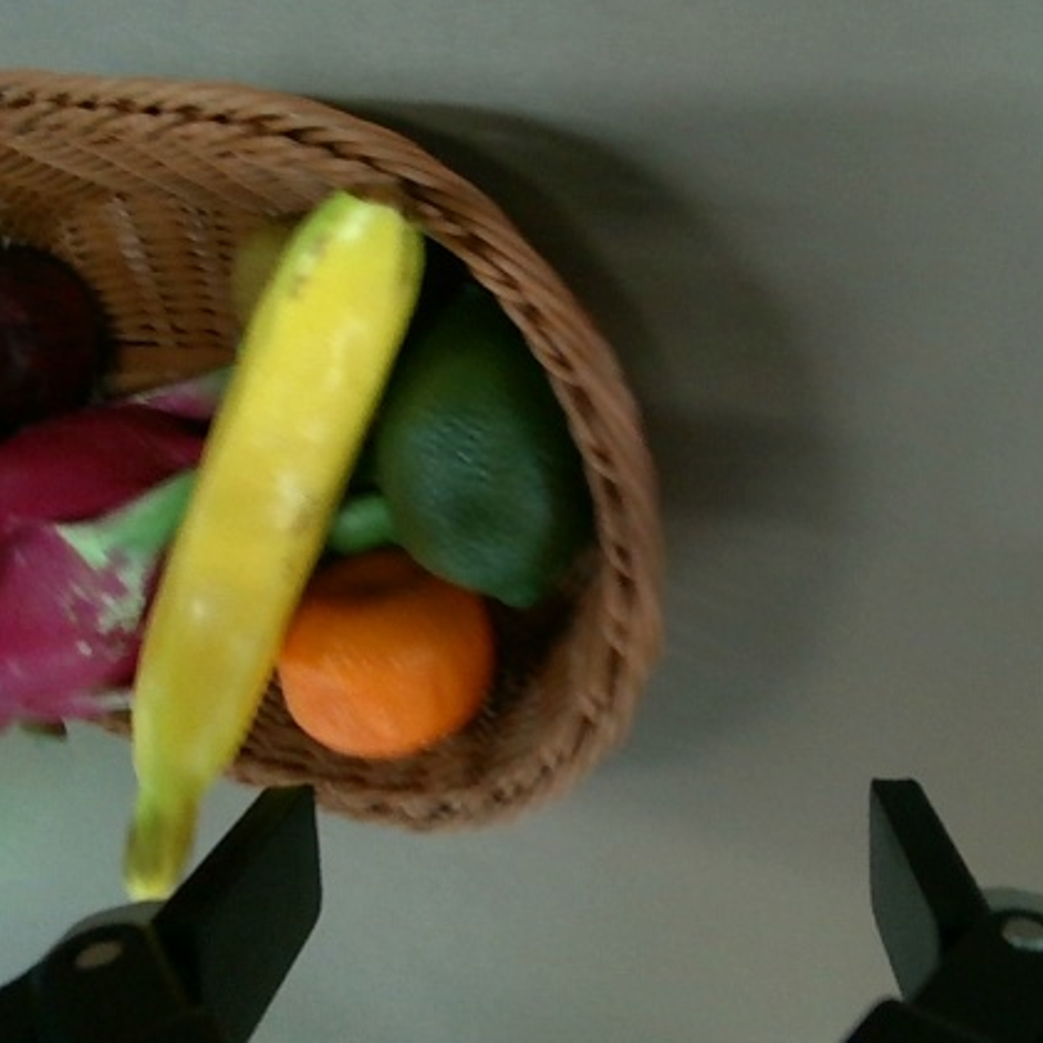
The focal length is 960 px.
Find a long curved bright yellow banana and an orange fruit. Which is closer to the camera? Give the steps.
Long curved bright yellow banana: at (335, 310), depth ~ 23.3 cm
Orange fruit: at (390, 652), depth ~ 29.7 cm
Depths: 23.3 < 29.7
Closer to the camera: long curved bright yellow banana
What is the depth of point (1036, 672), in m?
0.30
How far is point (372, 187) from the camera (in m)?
0.24
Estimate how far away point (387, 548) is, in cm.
33.3
